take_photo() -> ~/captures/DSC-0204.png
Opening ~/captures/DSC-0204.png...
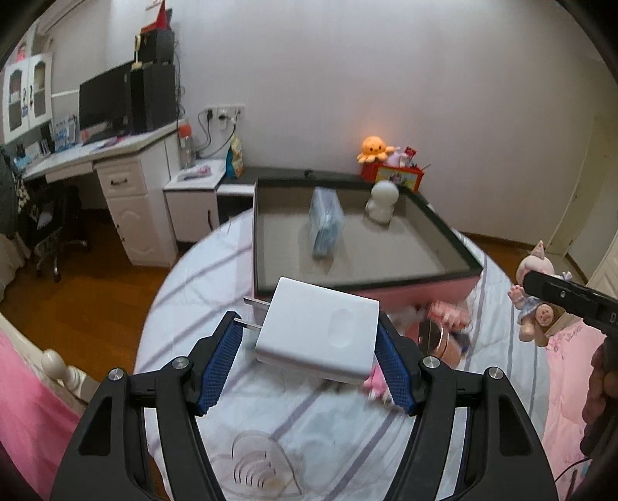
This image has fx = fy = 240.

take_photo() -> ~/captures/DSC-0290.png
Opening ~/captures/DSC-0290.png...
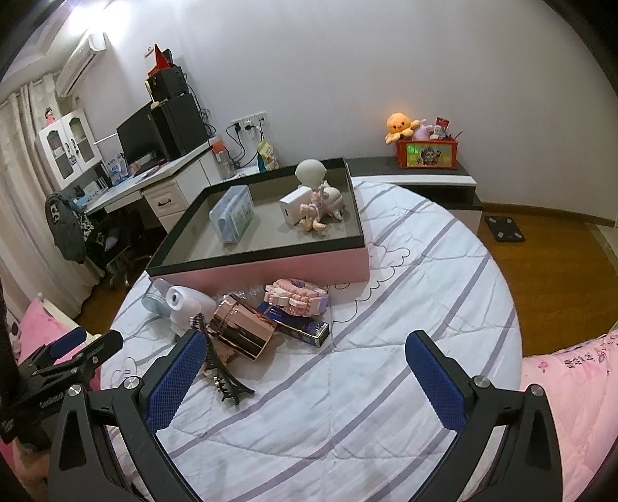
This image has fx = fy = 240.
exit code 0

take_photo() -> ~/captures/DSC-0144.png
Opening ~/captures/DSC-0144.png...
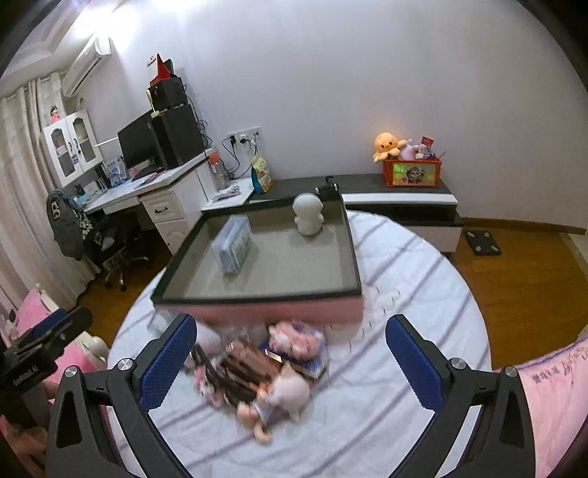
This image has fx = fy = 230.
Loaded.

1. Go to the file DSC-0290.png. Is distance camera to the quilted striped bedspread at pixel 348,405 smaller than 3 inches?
No.
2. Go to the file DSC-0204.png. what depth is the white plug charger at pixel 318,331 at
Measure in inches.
3.6 inches.
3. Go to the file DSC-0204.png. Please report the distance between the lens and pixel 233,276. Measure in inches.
The depth is 10.6 inches.
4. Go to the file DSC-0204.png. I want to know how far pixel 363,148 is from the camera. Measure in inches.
46.4 inches, roughly.
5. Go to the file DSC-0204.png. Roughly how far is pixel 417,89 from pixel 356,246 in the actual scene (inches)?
They're about 51.5 inches apart.
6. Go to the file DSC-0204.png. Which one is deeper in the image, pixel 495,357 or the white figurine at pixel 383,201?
It's the white figurine at pixel 383,201.
